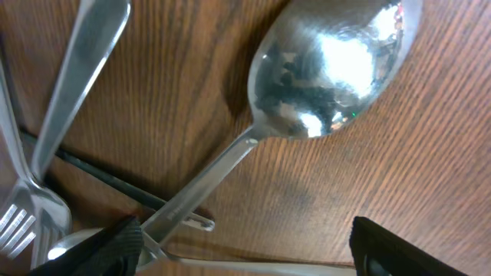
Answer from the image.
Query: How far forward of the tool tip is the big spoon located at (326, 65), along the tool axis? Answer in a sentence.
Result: The axial distance from the jaws to the big spoon located at (326, 65) is 1.1 cm.
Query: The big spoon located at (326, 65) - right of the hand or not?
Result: yes
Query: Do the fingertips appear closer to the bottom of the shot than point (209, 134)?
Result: Yes.
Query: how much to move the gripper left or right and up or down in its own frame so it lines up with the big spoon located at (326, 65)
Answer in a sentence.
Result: To center the big spoon located at (326, 65) on the tool axis, the gripper moves 2.7 cm to the right and 5.9 cm up.
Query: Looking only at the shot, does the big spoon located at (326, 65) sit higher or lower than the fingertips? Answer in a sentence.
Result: The big spoon located at (326, 65) is higher in the shot.
